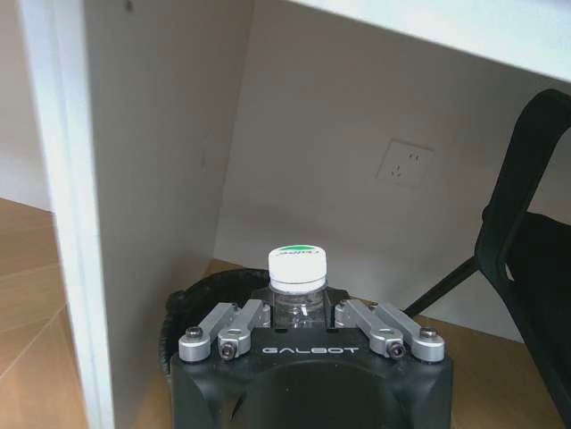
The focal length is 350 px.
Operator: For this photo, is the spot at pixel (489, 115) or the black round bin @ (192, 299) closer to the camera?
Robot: the black round bin @ (192, 299)
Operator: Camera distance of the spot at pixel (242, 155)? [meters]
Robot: 0.707 m
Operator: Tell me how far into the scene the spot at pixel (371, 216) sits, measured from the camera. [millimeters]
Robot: 750 mm
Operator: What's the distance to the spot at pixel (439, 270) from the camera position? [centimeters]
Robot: 80.7 cm
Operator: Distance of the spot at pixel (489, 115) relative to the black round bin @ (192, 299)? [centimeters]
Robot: 57.9 cm
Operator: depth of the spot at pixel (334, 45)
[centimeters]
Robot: 57.8 cm
